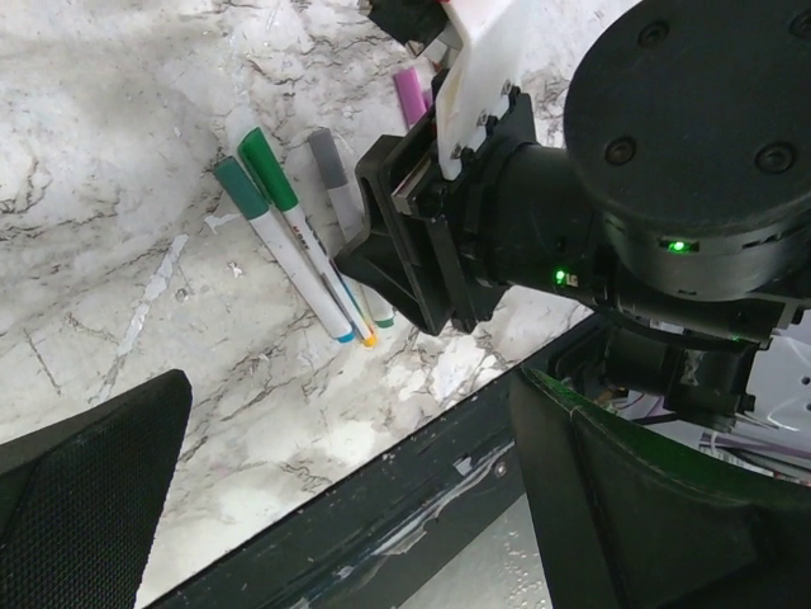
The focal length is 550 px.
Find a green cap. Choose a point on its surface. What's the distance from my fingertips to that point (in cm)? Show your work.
Where the fingertips would meet: at (348, 380), depth ≈ 14.9 cm
Green cap: at (256, 152), depth ≈ 26.5 cm
Forward = object depth − fingertip depth = 26.5 − 14.9 = 11.6 cm
Right of the fingertips ≈ -5.0 cm
Down from the fingertips ≈ -9.5 cm
Straight-line distance = √(forward² + right² + down²) = √(11.6² + (-5.0)² + (-9.5)²) = 15.8 cm
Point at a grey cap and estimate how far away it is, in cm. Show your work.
Location: (323, 146)
Edges: (317, 131), (337, 186)
Apparent size = √((337 − 317)² + (186 − 131)²) = 59 px
True size ≈ 3.1 cm
Depth = focal length × true size / apparent size = 550 × 3.1 / 59 = 28.9 cm
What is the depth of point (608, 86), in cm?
11.6
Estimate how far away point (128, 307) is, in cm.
24.7
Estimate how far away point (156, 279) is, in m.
0.25
